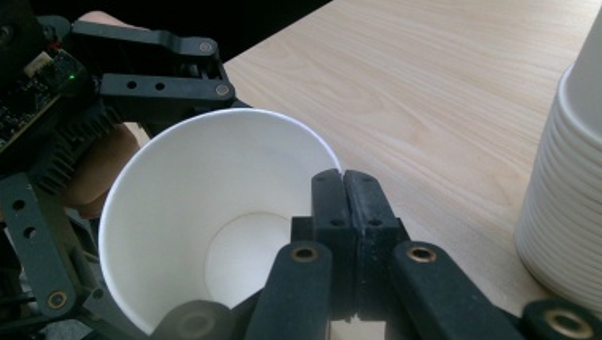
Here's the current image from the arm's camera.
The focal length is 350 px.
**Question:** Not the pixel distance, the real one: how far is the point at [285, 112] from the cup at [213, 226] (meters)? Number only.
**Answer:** 0.228

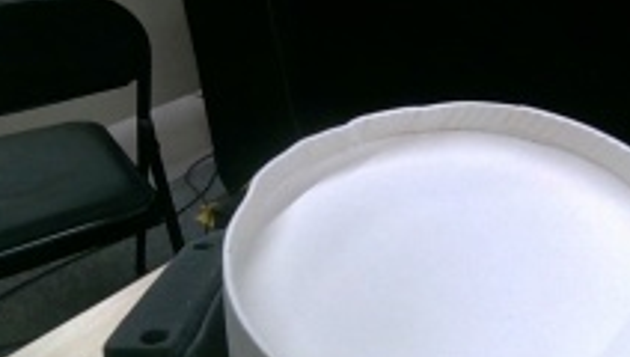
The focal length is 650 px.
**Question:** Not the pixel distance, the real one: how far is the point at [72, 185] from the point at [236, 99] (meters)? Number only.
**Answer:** 0.534

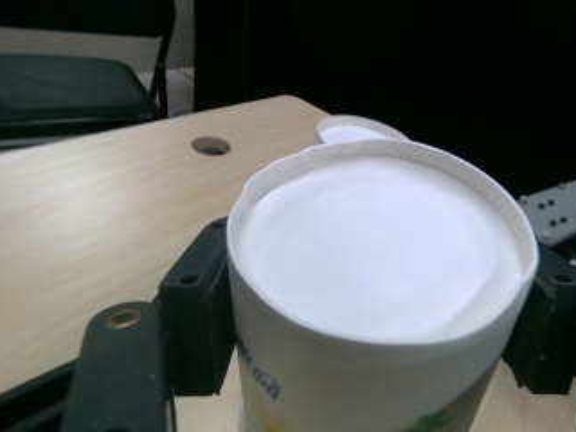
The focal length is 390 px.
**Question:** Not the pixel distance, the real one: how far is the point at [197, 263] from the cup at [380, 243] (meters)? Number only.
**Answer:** 0.037

